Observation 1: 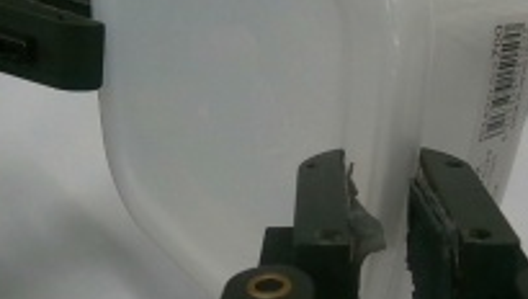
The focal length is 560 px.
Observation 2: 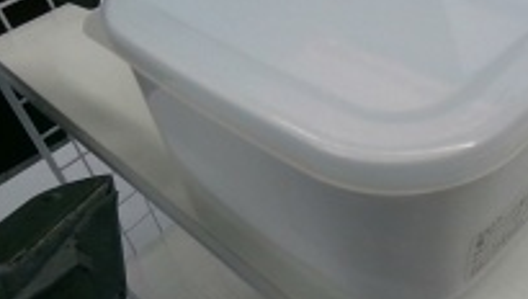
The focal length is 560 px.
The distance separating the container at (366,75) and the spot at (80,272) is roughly 6.9 cm.
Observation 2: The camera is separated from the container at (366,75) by 11.8 cm.
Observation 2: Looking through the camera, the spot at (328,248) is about 13.4 cm away.
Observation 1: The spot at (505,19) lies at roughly 13.0 cm from the camera.
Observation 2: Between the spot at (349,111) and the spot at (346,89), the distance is 1.0 cm.
